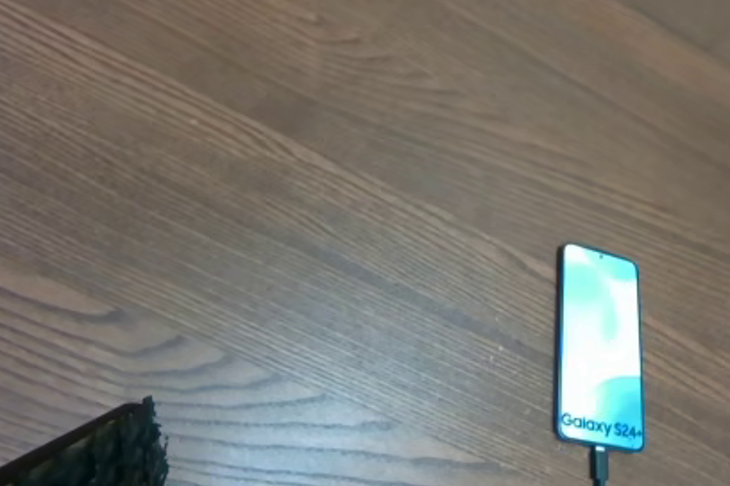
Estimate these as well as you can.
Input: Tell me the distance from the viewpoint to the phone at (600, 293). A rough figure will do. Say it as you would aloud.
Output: Forty-seven centimetres
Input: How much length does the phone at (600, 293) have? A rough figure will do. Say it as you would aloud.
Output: Fifteen centimetres
